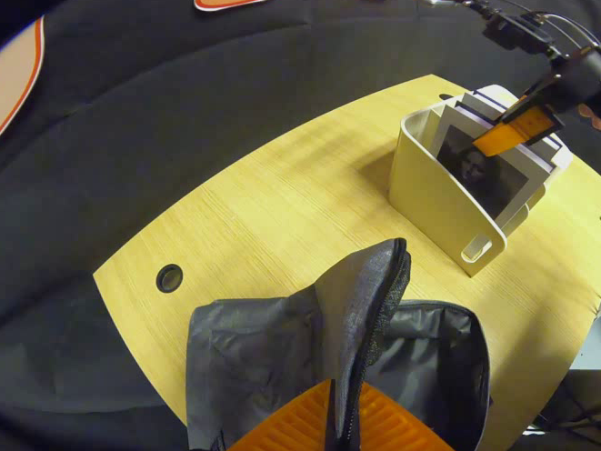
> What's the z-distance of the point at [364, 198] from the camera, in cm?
It's about 52.7 cm away.
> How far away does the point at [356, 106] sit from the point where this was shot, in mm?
Roughly 698 mm from the viewpoint.
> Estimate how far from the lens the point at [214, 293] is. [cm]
44.9 cm.
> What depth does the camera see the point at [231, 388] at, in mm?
The point at [231, 388] sits about 336 mm away.
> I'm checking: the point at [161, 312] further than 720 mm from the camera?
no
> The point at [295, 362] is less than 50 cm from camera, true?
yes
